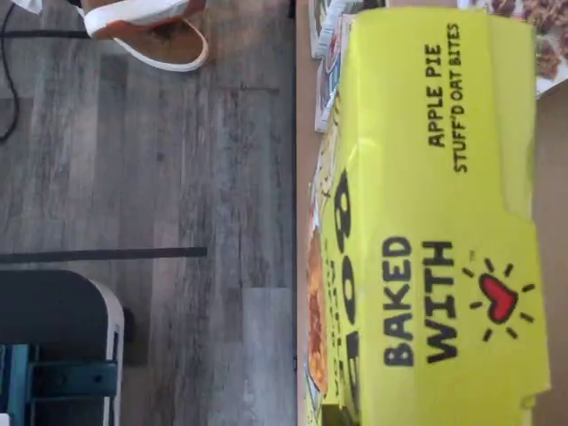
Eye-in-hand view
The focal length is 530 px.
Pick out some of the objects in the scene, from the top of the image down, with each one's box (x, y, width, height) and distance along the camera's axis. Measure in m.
food box: [315, 14, 39, 118], 0.941 m
brown white shoe: [114, 20, 95, 52], 1.092 m

